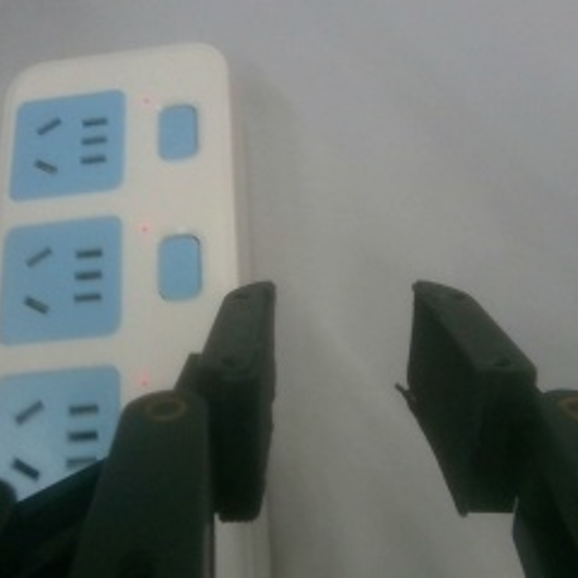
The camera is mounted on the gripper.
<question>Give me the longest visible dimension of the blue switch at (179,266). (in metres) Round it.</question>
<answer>0.02</answer>
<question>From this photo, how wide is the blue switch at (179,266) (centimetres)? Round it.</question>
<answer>1</answer>
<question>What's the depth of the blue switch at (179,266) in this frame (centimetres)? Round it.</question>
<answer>14</answer>
